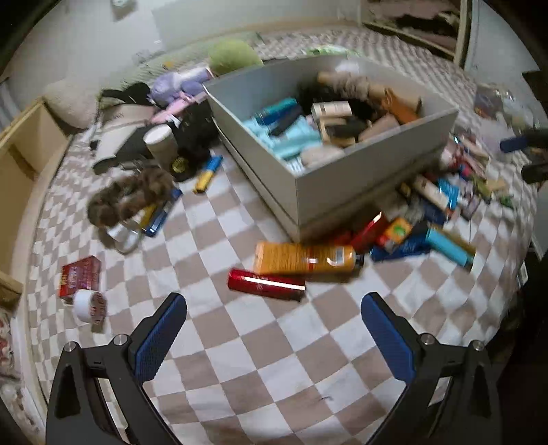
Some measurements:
- Does the point at (249, 110) or the point at (227, 394) sit farther from the camera?
- The point at (249, 110)
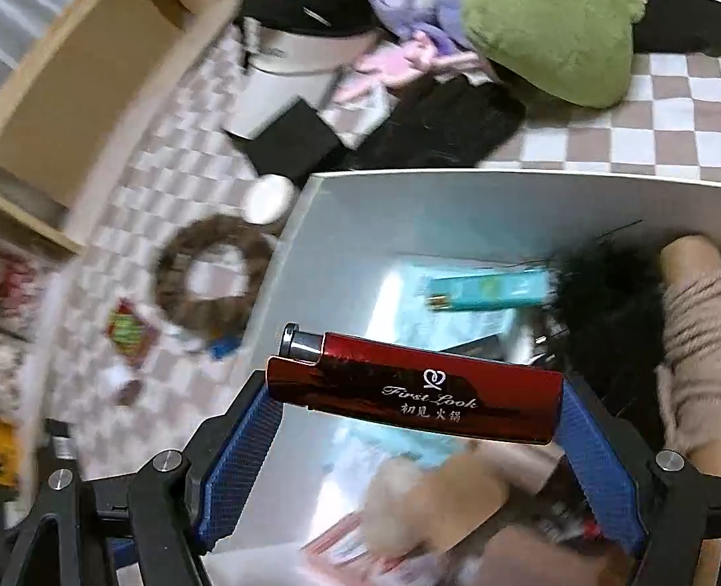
- Does the point at (457, 370) or the point at (573, 235) sit farther from the camera?
- The point at (573, 235)
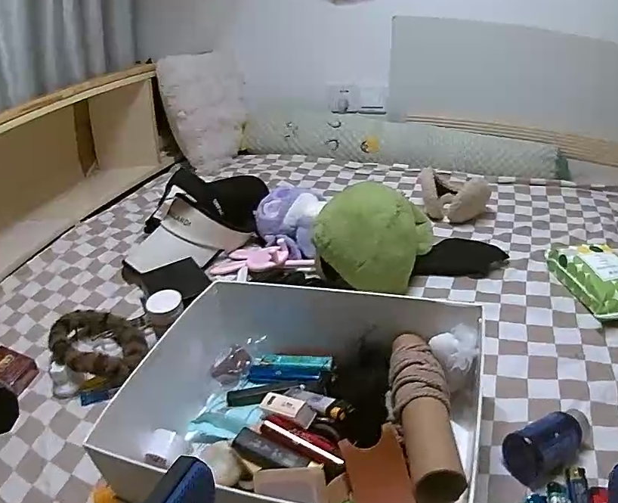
- Does the point at (38, 502) or the point at (556, 139) sit farther from the camera?
- The point at (556, 139)
